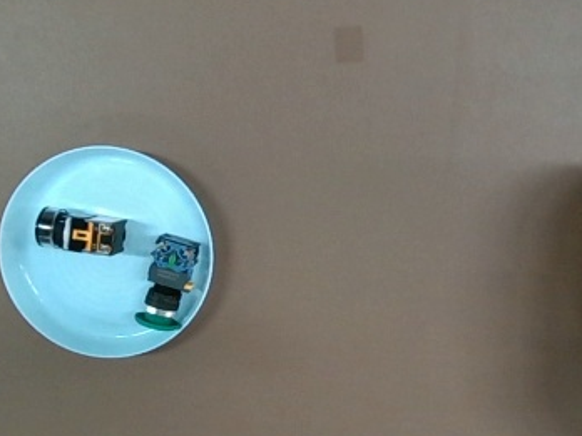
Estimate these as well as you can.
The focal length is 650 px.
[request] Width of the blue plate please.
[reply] approx. 18.7 cm
